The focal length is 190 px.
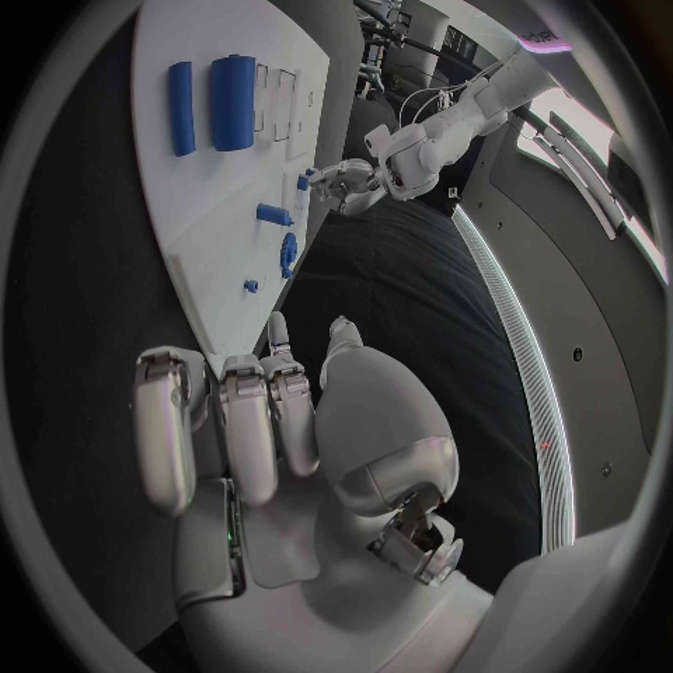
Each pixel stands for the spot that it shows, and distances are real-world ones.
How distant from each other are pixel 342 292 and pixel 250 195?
0.83 meters

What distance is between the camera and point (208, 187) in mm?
117

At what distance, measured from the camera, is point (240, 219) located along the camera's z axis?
0.17 meters

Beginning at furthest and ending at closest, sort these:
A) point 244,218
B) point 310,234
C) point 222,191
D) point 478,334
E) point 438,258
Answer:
point 438,258 → point 478,334 → point 310,234 → point 244,218 → point 222,191

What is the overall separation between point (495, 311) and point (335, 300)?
5.314 feet

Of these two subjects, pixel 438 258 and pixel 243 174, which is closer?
pixel 243 174

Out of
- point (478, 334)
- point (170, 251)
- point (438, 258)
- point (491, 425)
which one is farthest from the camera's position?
point (438, 258)

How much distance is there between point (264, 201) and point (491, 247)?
237.3cm

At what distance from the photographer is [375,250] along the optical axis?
1.26 metres

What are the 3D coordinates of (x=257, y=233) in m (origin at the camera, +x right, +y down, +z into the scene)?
(-0.091, -0.102, 0.212)

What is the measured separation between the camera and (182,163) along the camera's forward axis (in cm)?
8.5

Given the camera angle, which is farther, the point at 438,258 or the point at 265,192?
the point at 438,258

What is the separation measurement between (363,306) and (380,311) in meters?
0.10

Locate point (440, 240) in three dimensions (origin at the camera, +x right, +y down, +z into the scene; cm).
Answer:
(119.1, -82.8, 175.0)

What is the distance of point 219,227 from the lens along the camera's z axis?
0.464 feet

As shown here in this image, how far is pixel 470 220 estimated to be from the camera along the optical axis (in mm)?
1952

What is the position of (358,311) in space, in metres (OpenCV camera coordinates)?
(0.141, -0.099, 0.957)

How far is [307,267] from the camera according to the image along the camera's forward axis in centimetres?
102.4

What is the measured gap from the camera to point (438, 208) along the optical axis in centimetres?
240.2

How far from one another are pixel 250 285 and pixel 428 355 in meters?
0.97

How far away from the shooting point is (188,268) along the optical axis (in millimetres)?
117

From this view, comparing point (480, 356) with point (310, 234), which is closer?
point (310, 234)

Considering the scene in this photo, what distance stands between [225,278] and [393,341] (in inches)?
34.19
